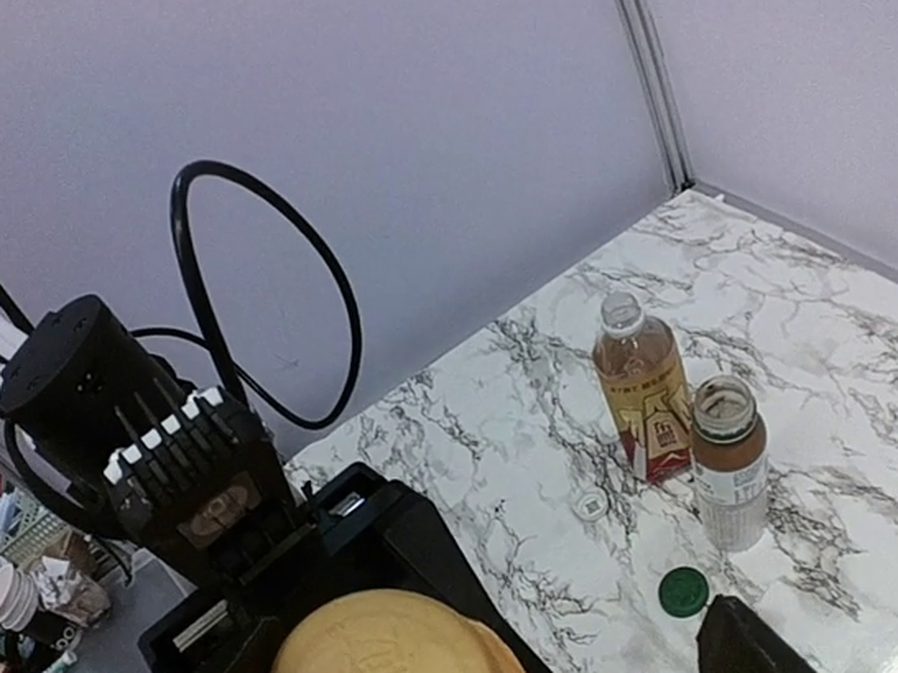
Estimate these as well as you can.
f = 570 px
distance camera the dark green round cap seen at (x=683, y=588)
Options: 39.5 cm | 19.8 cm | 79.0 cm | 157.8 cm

39.5 cm

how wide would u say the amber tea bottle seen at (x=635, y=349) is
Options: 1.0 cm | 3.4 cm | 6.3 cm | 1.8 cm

6.3 cm

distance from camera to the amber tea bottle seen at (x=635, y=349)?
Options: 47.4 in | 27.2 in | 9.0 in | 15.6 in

15.6 in

